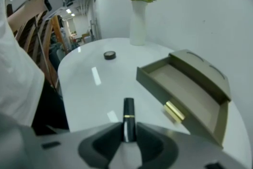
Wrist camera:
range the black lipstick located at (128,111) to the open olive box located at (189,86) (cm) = 19
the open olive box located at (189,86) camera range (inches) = 7
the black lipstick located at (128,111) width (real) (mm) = 19
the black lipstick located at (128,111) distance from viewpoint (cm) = 12
